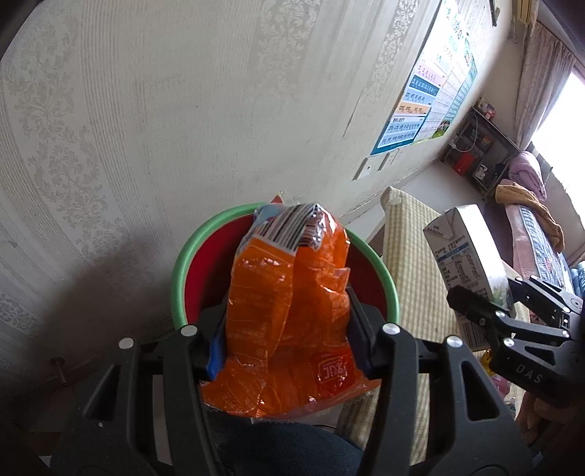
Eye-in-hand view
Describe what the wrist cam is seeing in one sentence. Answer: A black gripper holds a crumpled orange wrapper over a round green-rimmed bin with a red inside, next to a patterned wall, while a second gripper on the right holds a printed box.
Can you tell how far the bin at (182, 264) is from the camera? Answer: 7.8 in.
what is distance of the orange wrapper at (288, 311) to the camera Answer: 3.5 in.
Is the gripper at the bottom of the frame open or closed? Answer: It's partly closed, with its fingers around an item.
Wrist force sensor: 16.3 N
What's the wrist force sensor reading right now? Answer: It reads 16.3 N.
